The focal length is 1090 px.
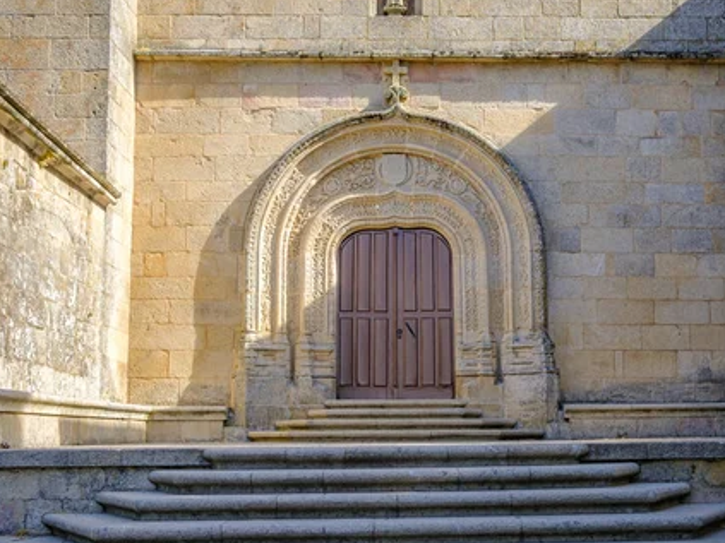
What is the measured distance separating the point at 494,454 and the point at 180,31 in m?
5.99

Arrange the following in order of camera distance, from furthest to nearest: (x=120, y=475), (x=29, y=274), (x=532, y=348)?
(x=532, y=348), (x=29, y=274), (x=120, y=475)

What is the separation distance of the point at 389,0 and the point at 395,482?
589 cm

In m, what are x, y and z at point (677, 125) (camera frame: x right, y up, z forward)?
(3.22, 1.49, 10.96)

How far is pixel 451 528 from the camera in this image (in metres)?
6.27

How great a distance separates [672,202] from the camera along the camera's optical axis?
1082 cm

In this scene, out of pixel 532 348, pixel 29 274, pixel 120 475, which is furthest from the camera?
pixel 532 348

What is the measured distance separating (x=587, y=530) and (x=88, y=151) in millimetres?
6058

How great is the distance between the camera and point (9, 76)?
34.0ft

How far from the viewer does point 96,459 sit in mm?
7060

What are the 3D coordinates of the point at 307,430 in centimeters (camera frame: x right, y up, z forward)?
(-51, -148, 1014)

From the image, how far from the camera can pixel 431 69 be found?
438 inches

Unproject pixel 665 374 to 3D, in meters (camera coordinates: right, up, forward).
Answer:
(2.99, -1.02, 10.58)

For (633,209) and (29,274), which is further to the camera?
(633,209)

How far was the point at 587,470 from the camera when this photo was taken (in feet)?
22.9

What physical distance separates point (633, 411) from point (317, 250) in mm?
3489

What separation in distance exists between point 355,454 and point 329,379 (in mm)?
3576

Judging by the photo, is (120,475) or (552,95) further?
(552,95)

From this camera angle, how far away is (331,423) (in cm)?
1020

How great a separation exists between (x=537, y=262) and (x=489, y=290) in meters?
0.58

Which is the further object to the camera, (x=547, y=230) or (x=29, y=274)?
(x=547, y=230)

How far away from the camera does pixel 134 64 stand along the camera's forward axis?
36.4 ft

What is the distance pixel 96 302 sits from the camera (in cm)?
994
